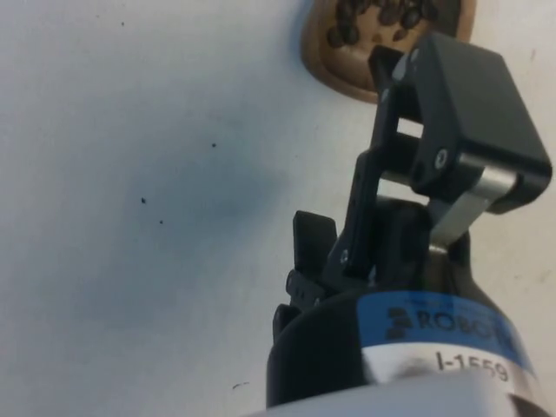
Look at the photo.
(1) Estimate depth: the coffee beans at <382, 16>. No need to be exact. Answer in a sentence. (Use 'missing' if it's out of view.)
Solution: The coffee beans at <382, 16> appears at a camera distance of 24 cm.
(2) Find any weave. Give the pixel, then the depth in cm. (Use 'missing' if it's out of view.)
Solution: missing
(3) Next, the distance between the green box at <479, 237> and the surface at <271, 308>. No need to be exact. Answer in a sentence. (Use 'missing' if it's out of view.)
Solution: missing
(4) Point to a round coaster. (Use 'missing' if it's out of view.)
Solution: missing
